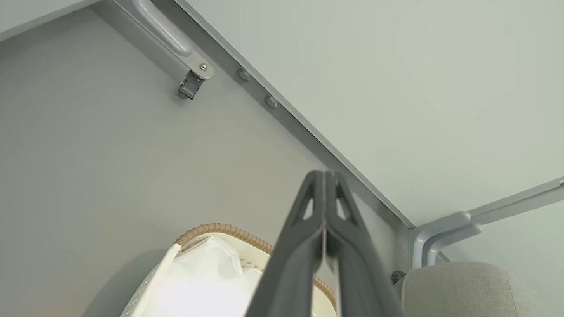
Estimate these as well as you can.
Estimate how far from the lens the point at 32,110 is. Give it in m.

approx. 0.495m

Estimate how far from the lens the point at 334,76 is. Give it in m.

approx. 0.696m

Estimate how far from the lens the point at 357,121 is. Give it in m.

approx. 0.737m

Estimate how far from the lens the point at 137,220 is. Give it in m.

approx. 0.503m

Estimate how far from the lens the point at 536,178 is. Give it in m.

approx. 0.660m

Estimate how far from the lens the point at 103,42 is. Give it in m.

approx. 0.642m

